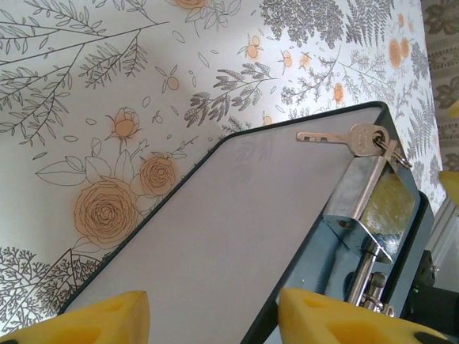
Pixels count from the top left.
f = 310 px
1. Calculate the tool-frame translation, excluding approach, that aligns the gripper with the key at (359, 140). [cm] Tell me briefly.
You'd move 5.9 centimeters to the right and 3.6 centimeters up.
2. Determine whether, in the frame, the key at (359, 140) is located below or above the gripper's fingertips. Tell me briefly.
The key at (359, 140) appears above the gripper's fingertips in the frame.
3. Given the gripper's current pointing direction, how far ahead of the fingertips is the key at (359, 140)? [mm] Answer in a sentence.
Along the gripper's pointing direction, the key at (359, 140) lies ahead of the fingertips by 51 millimeters.
